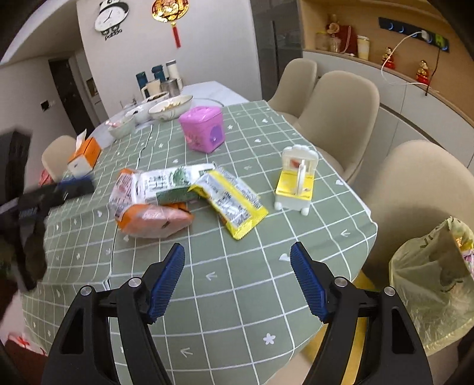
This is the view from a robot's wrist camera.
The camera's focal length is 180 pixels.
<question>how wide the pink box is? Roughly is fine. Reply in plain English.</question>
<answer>The pink box has a width of 9 cm.</answer>
